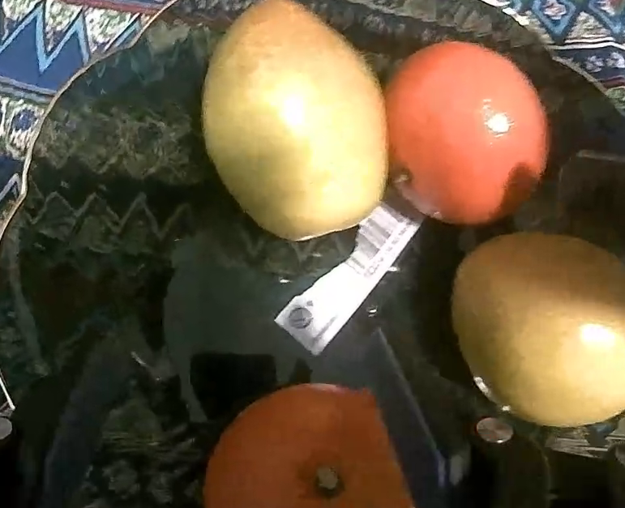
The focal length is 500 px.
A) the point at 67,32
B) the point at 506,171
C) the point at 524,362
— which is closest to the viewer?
the point at 524,362

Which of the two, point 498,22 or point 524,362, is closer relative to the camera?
point 524,362

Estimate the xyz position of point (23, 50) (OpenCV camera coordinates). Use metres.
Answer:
(-0.120, -0.084, 0.170)

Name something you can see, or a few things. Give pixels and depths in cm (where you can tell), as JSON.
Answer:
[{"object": "dark glass plate", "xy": [83, 111]}, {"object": "pear", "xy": [294, 119], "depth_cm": 13.7}]

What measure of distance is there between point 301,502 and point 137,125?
148mm

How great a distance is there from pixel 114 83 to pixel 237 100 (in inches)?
1.71

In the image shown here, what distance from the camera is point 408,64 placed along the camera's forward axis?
0.160 m

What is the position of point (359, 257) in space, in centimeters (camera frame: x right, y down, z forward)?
(1.8, 0.1, 19.0)

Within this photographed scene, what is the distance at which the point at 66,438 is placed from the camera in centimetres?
7.5

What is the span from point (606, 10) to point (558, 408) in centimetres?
22.9

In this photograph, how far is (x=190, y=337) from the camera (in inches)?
6.70

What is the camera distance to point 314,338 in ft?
0.583

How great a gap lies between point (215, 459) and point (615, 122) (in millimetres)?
192

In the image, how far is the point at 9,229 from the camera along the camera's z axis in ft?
0.393

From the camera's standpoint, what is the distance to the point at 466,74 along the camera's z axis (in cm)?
15.1

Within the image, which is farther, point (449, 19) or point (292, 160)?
point (449, 19)

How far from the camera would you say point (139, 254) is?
17.5 cm

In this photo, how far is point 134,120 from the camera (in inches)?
7.17
